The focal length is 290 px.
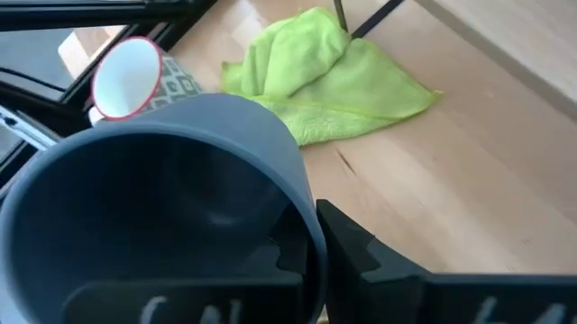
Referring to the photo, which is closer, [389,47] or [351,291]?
[351,291]

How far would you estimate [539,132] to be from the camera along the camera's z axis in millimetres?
246

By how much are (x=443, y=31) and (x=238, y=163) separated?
0.859 ft

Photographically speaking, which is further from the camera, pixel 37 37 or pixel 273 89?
pixel 37 37

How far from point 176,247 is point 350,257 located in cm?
9.6

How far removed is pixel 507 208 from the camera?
0.243 m

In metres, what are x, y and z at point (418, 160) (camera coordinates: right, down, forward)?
(0.122, 0.000, 0.273)

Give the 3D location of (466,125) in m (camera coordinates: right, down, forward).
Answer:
(0.163, -0.032, 0.266)

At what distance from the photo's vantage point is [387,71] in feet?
0.972

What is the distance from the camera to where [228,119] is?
87 millimetres

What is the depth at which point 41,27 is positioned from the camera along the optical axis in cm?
30.2

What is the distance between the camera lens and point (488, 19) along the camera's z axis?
0.462ft

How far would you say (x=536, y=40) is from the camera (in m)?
0.132

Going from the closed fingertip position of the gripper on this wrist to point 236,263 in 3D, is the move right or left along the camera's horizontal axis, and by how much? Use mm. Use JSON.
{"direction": "left", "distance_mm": 35}

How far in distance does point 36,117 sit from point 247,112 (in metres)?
0.392

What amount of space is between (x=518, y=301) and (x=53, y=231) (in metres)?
0.112

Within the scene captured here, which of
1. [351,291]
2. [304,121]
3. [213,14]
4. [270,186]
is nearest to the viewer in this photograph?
[351,291]

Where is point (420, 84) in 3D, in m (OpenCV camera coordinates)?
(0.130, -0.076, 0.287)

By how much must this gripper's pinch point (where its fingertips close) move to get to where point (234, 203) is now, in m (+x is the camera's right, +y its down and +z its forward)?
(-0.039, 0.004, 0.047)

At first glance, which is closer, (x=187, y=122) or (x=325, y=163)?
(x=187, y=122)

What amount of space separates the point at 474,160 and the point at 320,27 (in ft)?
0.673

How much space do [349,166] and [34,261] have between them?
25.1cm

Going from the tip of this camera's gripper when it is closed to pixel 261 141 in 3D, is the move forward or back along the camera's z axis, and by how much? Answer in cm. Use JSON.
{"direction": "back", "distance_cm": 2.7}

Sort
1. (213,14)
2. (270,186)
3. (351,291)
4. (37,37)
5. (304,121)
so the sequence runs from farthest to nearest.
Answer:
(37,37) → (213,14) → (304,121) → (270,186) → (351,291)

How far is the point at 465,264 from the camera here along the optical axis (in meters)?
0.245

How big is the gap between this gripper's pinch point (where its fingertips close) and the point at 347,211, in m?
0.185

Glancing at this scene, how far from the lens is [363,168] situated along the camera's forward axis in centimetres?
28.9
